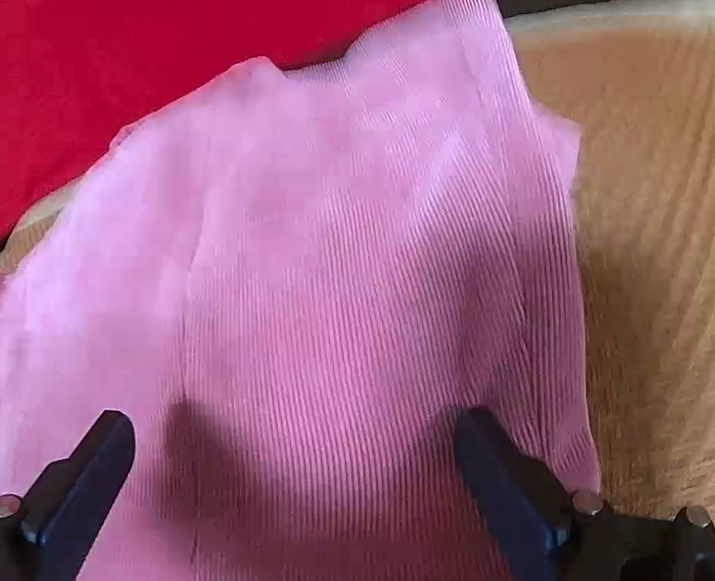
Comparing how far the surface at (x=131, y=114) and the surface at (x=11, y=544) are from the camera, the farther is the surface at (x=131, y=114).
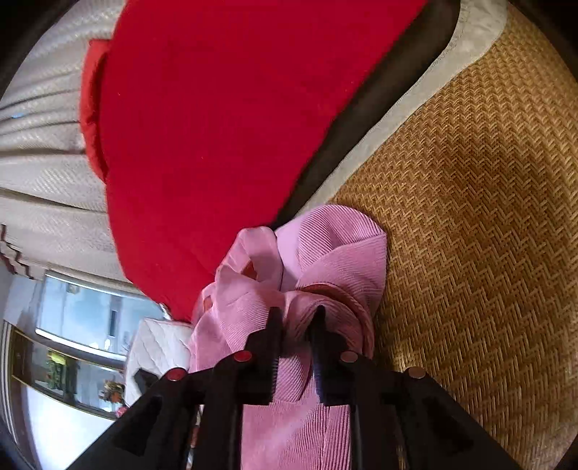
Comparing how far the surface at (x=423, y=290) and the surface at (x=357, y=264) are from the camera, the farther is the surface at (x=357, y=264).
